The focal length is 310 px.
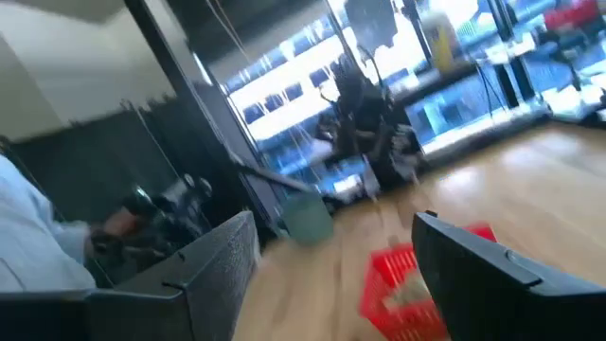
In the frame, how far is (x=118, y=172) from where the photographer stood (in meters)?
2.527

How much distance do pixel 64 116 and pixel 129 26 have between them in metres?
1.491

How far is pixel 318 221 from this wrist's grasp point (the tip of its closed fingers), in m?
0.594

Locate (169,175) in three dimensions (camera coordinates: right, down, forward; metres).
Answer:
(-1.306, 0.041, 2.886)

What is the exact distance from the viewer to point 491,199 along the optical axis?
50.5cm

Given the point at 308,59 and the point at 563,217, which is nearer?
the point at 563,217

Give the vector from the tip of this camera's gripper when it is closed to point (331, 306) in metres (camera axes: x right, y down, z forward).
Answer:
(0.027, 0.183, 0.345)

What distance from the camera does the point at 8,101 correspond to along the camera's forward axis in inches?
101.53

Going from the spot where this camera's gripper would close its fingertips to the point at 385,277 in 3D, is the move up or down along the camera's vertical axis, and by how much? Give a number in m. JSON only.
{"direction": "down", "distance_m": 0.122}

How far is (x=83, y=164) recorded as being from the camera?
92.17 inches

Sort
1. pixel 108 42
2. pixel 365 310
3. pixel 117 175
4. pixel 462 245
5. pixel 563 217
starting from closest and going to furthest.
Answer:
pixel 462 245
pixel 365 310
pixel 563 217
pixel 117 175
pixel 108 42

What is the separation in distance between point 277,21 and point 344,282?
3391mm

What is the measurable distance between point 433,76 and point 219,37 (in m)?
2.997

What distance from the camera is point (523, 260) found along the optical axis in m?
0.069

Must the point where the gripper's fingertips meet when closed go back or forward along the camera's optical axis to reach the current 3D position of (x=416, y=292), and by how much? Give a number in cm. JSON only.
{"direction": "forward", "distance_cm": 23.3}

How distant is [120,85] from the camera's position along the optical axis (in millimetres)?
3389

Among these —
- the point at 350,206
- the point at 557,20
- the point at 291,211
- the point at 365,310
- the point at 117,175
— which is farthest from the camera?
the point at 117,175

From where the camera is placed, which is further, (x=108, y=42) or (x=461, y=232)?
(x=108, y=42)

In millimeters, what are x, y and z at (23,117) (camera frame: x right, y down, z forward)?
(-2445, -460, 2606)

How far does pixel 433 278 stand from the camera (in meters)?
0.091

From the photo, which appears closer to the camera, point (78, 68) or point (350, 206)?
point (350, 206)

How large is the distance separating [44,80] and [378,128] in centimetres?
351.6

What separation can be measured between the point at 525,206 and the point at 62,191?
105.99 inches

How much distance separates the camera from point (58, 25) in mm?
3074

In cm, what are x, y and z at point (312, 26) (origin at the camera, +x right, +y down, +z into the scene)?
(6.4, -154.8, 326.9)

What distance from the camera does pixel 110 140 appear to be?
2582mm

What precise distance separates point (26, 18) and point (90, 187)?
1.929 metres
